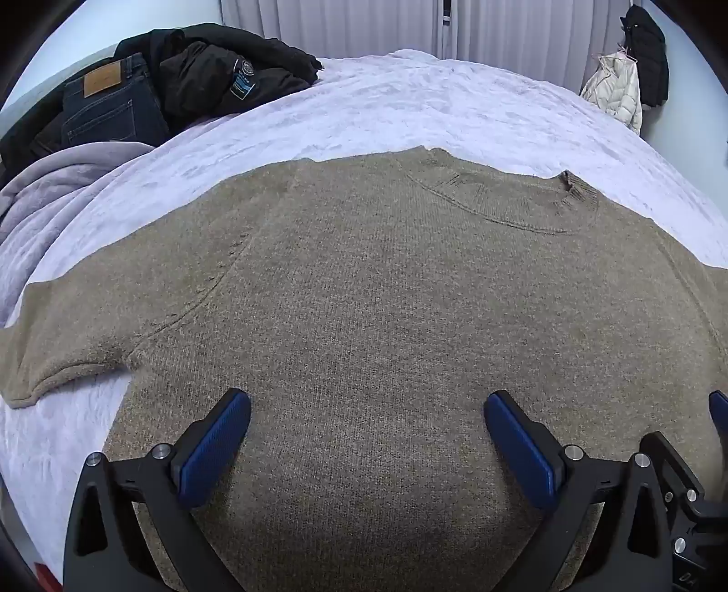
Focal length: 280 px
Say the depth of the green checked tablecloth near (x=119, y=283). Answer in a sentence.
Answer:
I can't spot any green checked tablecloth.
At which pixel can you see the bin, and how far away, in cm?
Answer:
I don't see the bin anywhere in the frame.
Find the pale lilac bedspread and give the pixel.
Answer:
(x=409, y=109)
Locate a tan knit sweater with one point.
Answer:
(x=364, y=283)
